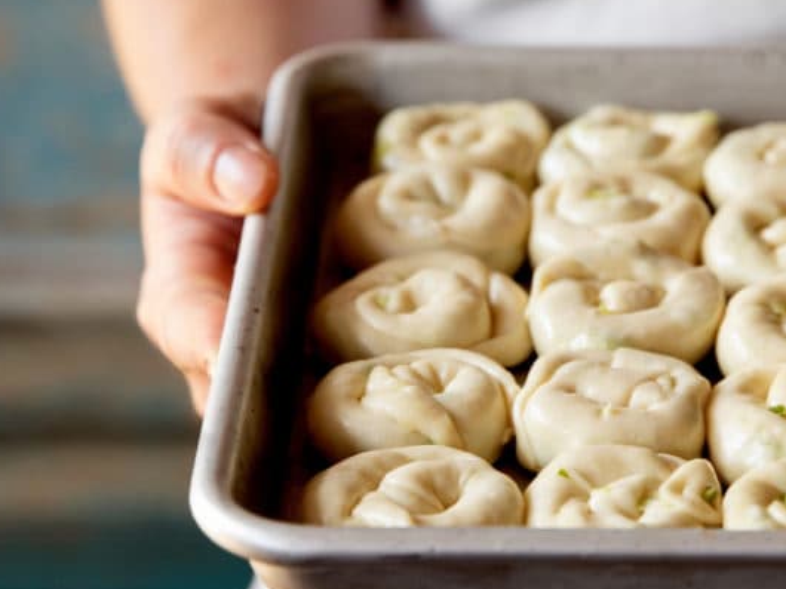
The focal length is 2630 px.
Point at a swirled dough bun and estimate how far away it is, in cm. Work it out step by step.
Pixel: (411, 491)
Opposite edges: (304, 491), (521, 491)
Size in the image = 521 - 304 = 217 px
Physical size: about 6.4 cm
Depth = focal length * physical size / size in the image = 2630 * 6.4 / 217 = 77.6 cm
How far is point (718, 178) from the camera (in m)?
0.923
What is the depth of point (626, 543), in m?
0.711
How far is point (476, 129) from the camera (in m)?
0.940
